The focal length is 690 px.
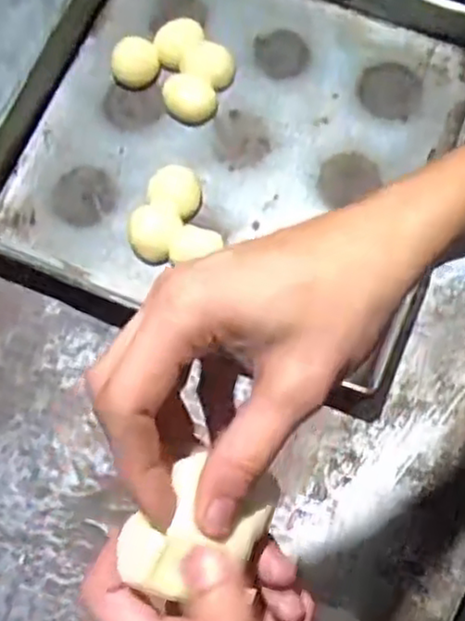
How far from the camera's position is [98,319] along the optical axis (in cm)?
73.0

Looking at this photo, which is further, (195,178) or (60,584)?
(195,178)

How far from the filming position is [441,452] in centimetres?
66.5

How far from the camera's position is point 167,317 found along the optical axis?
0.824 feet

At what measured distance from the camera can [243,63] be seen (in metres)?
0.80

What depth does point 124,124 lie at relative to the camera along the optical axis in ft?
2.62

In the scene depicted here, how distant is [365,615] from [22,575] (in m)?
0.32

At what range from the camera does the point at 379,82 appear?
2.589 feet

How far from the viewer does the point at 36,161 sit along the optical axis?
0.80 meters

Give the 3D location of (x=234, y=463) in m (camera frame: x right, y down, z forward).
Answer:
(0.001, 0.058, 0.261)

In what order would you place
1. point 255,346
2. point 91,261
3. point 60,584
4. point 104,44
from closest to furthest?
1. point 255,346
2. point 60,584
3. point 91,261
4. point 104,44

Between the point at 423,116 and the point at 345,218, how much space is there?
1.846 ft

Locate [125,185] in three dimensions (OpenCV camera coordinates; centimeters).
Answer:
(-11.9, -14.0, 77.9)

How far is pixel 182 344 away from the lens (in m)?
0.25

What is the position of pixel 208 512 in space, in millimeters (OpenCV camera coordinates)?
(-8, 76, 263)

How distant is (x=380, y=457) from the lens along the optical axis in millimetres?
670

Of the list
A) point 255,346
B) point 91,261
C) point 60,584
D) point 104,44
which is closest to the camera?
point 255,346

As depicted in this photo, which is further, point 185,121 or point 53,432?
point 185,121

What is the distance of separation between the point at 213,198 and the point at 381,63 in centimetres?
26.4

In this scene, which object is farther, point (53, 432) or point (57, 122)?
point (57, 122)

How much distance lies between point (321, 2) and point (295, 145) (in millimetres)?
202

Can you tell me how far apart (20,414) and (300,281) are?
0.53 m

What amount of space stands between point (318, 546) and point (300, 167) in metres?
0.40
